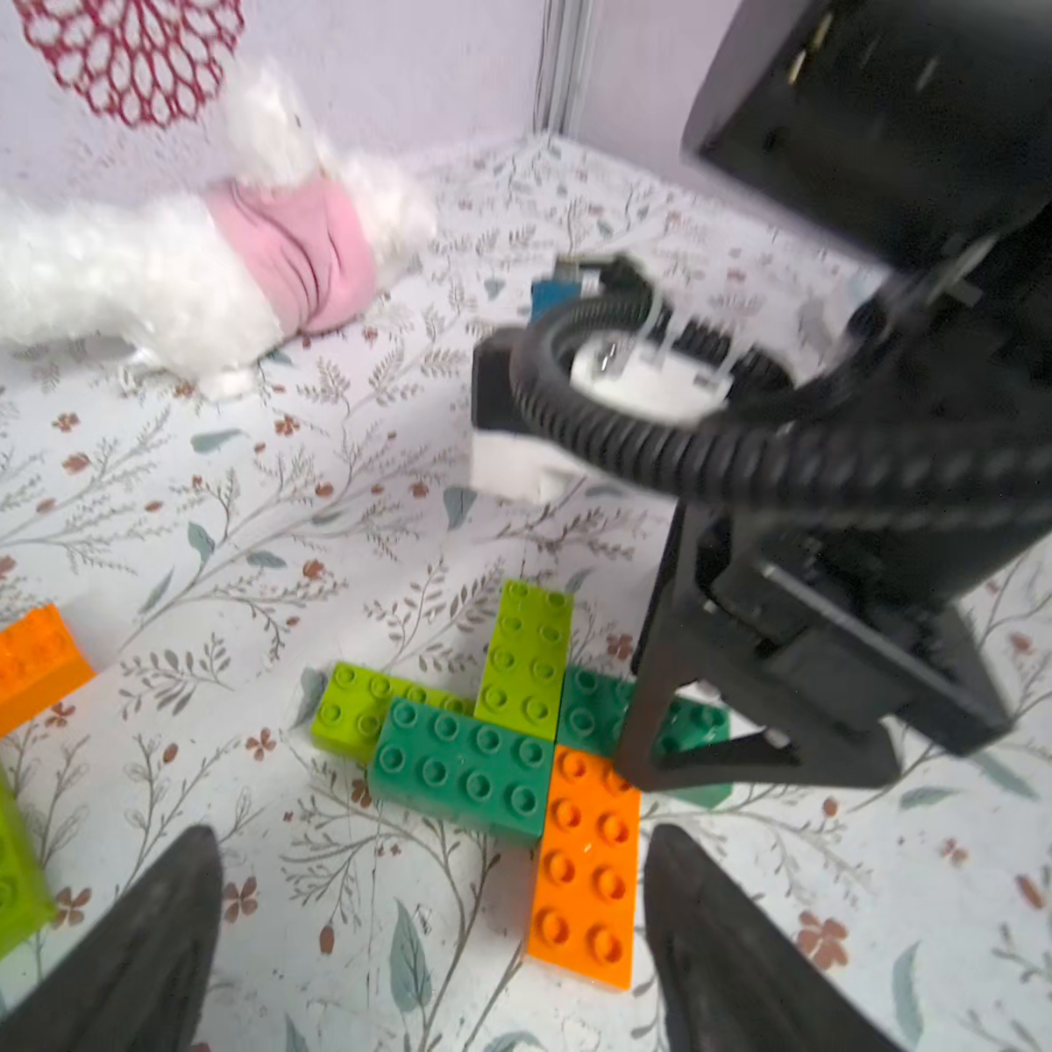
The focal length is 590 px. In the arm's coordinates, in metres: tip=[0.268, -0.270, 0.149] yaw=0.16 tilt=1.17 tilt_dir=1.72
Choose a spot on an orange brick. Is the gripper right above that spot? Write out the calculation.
Orange brick: at (588, 856)
Going straight down, the gripper lands at: (433, 959)
Error right in the image ≈ 0.053 m
Error up in the image ≈ 0.024 m
Image right, in the arm's axes = (cos(yaw), sin(yaw)) = (cos(0.16), sin(0.16)) = (0.987, 0.159)
Image up, in the arm's axes = (-sin(yaw), cos(yaw)) = (-0.159, 0.987)
Move = error right × image right + error up × image up = 0.053 × (0.987, 0.159) + 0.024 × (-0.159, 0.987) = (0.048, 0.032) m
New position = tip + move = (0.268, -0.270) + (0.048, 0.032) = (0.316, -0.238) m
Length of the move = √(0.048² + 0.032²) = 0.058 m
Lined up (within 0.02 m)? 0.058 ≥ 0.02, so no
